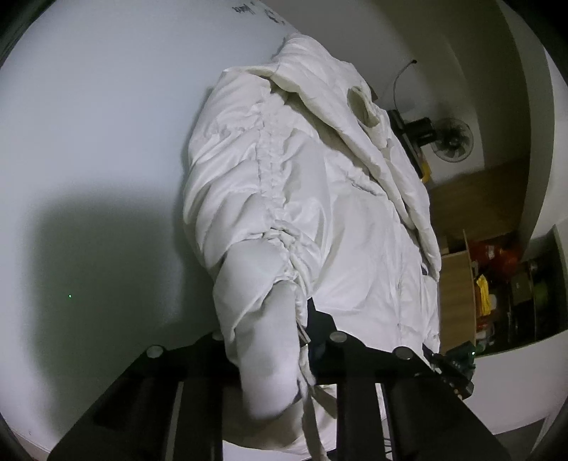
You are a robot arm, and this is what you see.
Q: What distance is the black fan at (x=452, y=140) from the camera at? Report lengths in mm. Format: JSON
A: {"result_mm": 1225}
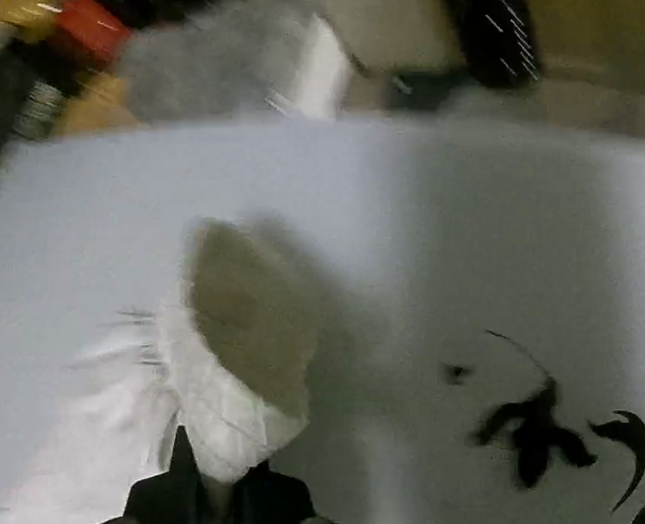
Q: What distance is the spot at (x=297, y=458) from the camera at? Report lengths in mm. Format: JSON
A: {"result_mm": 163}
